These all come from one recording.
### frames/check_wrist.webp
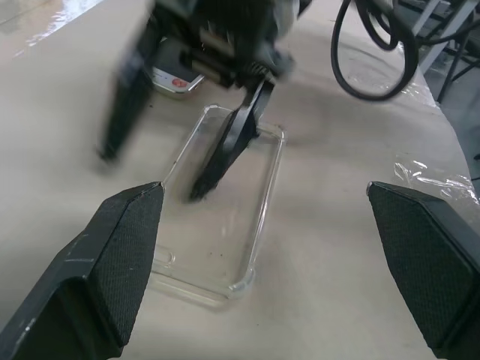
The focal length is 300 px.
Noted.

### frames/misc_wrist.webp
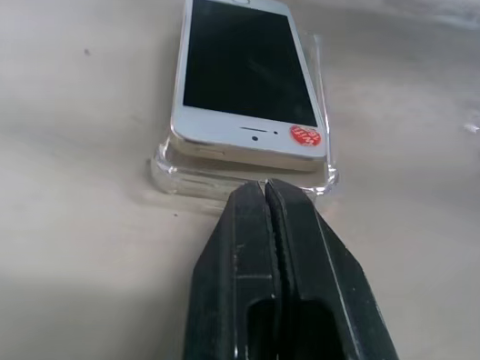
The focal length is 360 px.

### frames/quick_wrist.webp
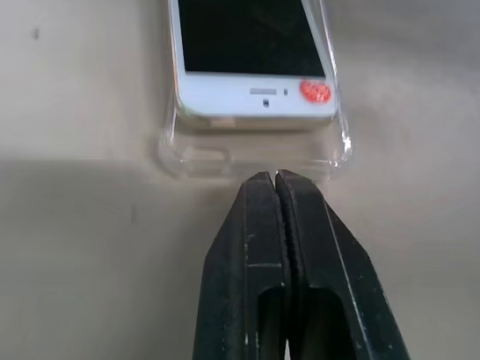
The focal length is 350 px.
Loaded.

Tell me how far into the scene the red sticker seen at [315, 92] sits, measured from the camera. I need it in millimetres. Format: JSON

{"answer_mm": 115}

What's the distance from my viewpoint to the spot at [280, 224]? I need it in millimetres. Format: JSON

{"answer_mm": 70}

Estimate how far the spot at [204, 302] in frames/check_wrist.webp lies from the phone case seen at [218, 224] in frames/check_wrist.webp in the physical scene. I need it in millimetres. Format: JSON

{"answer_mm": 39}

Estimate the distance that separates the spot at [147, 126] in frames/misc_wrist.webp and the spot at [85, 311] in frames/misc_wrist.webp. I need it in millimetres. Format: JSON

{"answer_mm": 64}

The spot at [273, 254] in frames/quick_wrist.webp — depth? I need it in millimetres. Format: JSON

{"answer_mm": 64}

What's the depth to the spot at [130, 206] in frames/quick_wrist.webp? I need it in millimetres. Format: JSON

{"answer_mm": 98}

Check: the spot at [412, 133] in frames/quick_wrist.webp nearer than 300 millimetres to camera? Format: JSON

{"answer": true}

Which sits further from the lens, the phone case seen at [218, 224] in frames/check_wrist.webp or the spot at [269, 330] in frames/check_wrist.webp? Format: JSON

{"answer": "phone case seen at [218, 224] in frames/check_wrist.webp"}

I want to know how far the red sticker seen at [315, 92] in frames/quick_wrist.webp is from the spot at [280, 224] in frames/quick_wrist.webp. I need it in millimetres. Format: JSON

{"answer_mm": 61}

